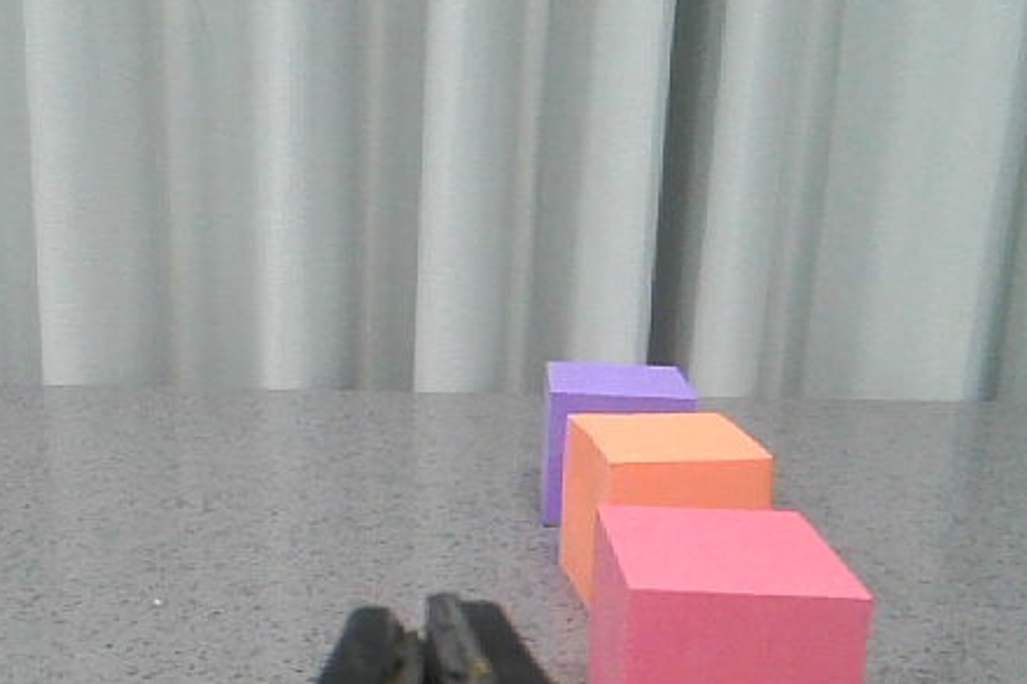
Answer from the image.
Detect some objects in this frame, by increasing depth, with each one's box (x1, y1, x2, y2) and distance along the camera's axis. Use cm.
orange cube: [560, 413, 773, 605]; 38.5 cm
purple cube: [542, 362, 698, 525]; 48.7 cm

